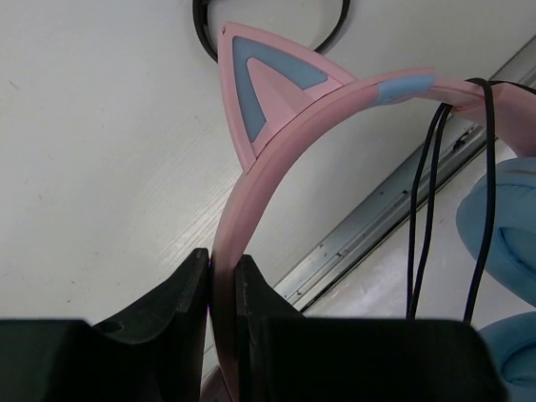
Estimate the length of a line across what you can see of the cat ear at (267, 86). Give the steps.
Physical span ≈ 3.8 cm
Edge pixels: (221, 32), (293, 117)
Span in the image = √((293 − 221)² + (117 − 32)²) = 111 px
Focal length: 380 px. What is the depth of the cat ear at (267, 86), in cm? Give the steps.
Depth = focal length × physical span ÷ span in the image = 380 × 3.8 ÷ 111 = 13.0 cm
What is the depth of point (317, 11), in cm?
35.9
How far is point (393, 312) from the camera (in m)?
0.379
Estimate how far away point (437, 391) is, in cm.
3.1
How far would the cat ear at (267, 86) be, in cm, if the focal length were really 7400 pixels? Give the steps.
Depth = focal length × physical span ÷ span in the image = 7400 × 3.8 ÷ 111 = 253.3 cm
